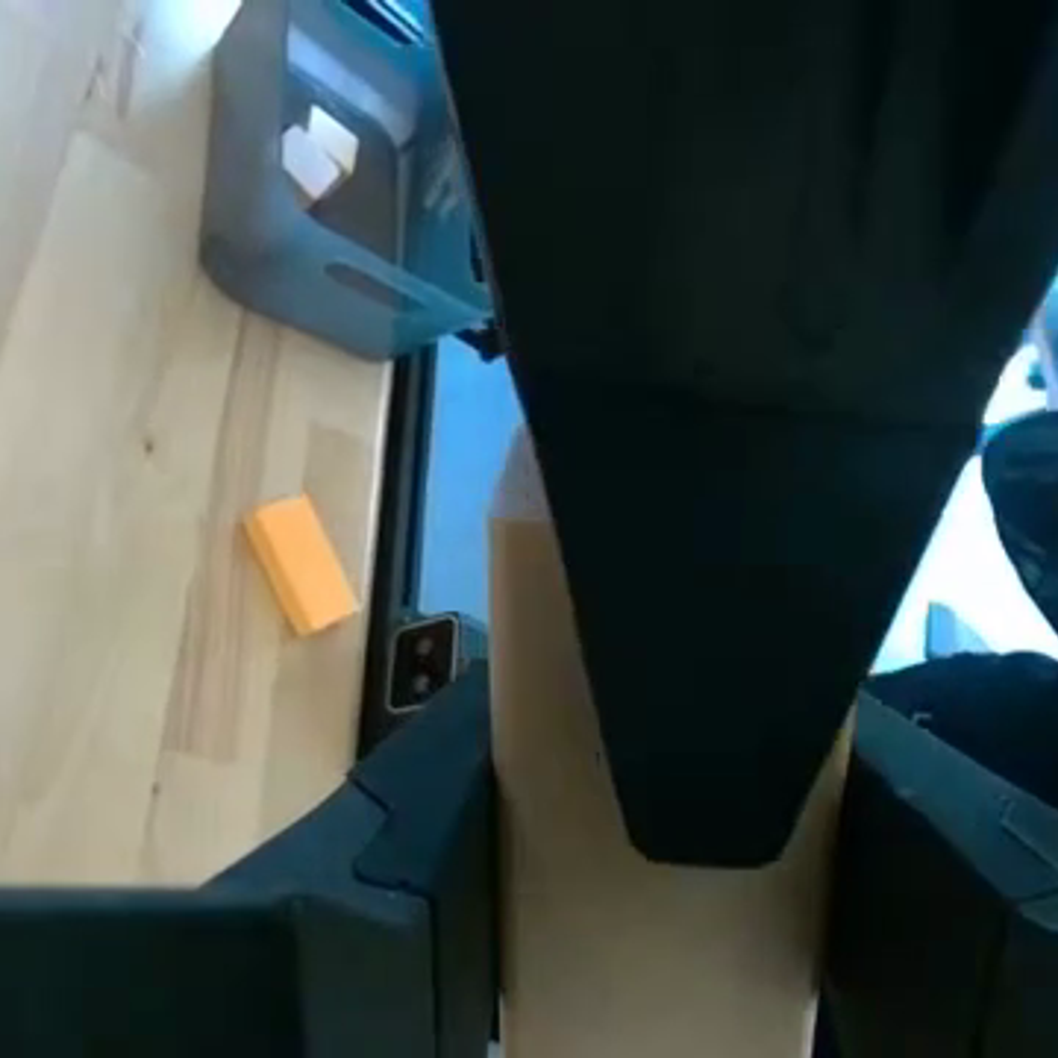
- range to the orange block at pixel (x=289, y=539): 45.0cm.
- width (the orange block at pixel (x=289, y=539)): 3.4cm.
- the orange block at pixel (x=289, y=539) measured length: 6.4cm.
